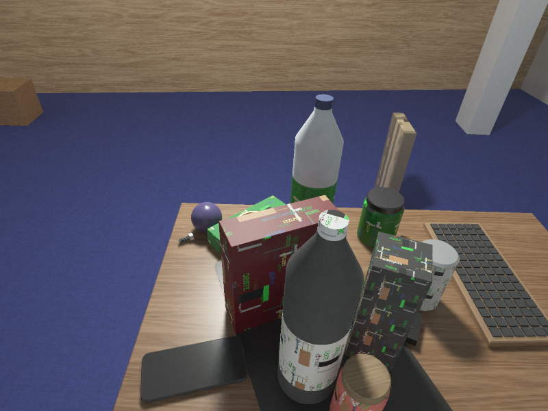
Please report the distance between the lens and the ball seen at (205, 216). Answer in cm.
About 76 cm

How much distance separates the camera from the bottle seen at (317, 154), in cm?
About 63 cm

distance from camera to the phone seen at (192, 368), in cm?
About 55 cm

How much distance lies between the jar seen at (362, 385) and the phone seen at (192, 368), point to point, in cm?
About 26 cm

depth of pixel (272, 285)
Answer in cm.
About 57 cm

